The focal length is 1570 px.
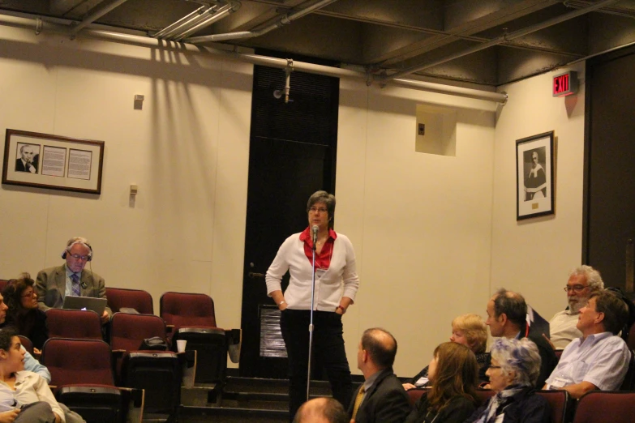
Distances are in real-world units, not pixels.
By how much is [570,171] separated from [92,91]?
4.39 meters

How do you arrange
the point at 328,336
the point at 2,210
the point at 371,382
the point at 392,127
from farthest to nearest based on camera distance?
1. the point at 392,127
2. the point at 2,210
3. the point at 328,336
4. the point at 371,382

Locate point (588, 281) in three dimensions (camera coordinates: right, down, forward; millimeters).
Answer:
(1683, 436, 9726)

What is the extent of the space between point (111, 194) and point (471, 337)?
6.16m

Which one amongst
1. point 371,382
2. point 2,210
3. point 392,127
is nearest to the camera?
point 371,382

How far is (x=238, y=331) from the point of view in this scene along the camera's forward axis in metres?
12.0

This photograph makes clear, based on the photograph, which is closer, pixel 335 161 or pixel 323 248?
pixel 323 248

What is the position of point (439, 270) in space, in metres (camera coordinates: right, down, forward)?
(1.23, 0.59, 15.78)

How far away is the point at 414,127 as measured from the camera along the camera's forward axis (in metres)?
15.8

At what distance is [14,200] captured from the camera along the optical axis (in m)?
13.0

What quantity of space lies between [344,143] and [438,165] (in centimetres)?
121

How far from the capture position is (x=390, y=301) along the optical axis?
1538 centimetres

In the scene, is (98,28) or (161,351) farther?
(98,28)

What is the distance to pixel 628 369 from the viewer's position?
7358 mm

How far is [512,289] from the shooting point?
603 inches

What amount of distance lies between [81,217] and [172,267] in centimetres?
100

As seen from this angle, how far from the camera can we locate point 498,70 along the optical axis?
53.8ft

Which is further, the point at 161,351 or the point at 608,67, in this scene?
the point at 608,67

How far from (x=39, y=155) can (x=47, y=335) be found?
9.87 ft

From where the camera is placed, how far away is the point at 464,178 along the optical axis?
16.1 m

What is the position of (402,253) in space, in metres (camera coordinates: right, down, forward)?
(0.84, 0.41, 15.53)

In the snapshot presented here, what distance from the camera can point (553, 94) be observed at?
48.2 feet

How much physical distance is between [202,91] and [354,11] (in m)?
1.92
